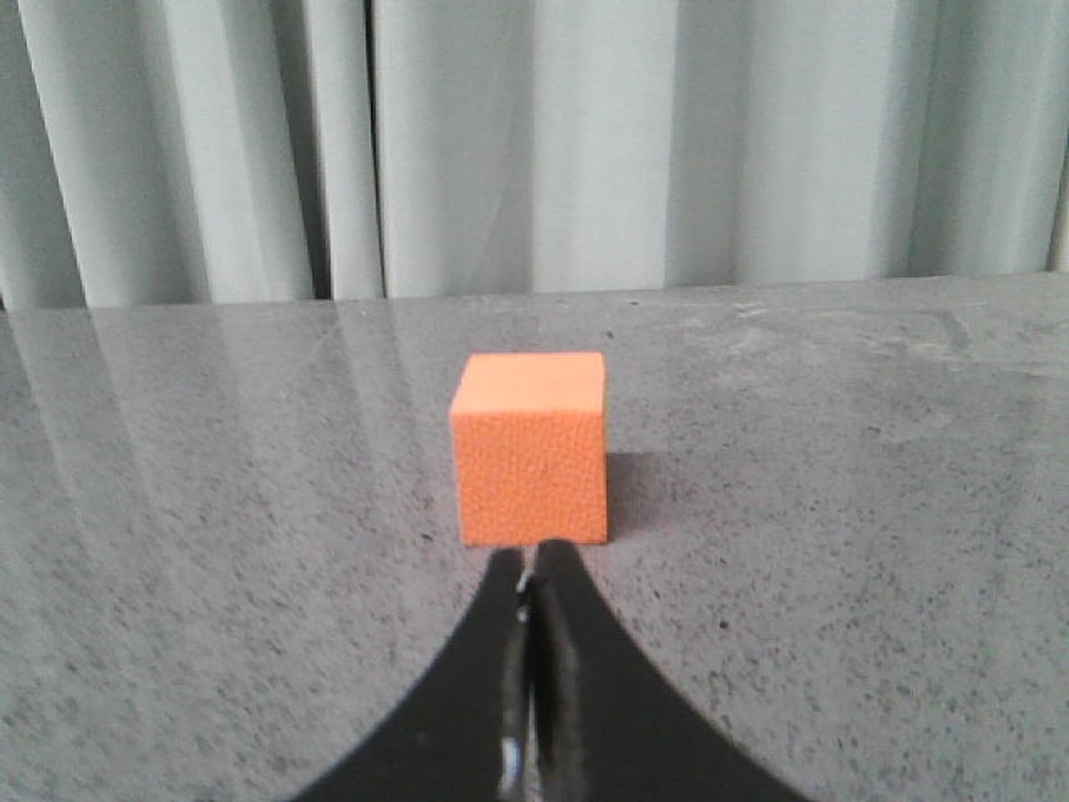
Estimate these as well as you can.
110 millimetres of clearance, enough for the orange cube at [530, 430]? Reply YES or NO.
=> YES
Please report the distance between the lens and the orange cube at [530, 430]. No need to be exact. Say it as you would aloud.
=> Three hundred thirteen millimetres
